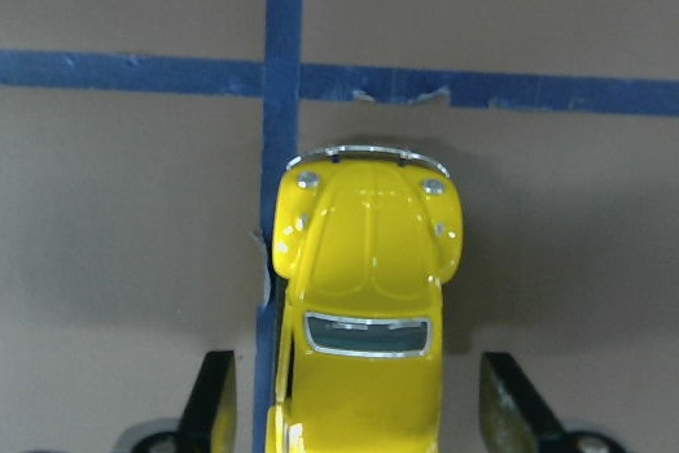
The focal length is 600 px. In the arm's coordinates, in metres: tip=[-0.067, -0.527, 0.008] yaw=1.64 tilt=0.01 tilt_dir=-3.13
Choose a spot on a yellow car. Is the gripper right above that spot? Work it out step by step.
Yellow car: pixel (368, 256)
Spot straight below the gripper: (355, 381)
Offset right in the image: about 0.003 m
Offset up in the image: about 0.037 m
Image right, in the arm's axes = (cos(yaw), sin(yaw)) = (cos(1.64), sin(1.64)) = (-0.069, 0.998)
Image up, in the arm's axes = (-sin(yaw), cos(yaw)) = (-0.998, -0.069)
Move = offset right * image right + offset up * image up = 0.003 * (-0.069, 0.998) + 0.037 * (-0.998, -0.069) = (-0.037, 0.000) m
Goal = tip + move = (-0.067, -0.527) + (-0.037, 0.000) = (-0.104, -0.527) m
Distance to move = sqrt((-0.037)^2 + 0.000^2) = 0.037 m
Lined up (within 0.02 m)? 0.037 >= 0.02, so no
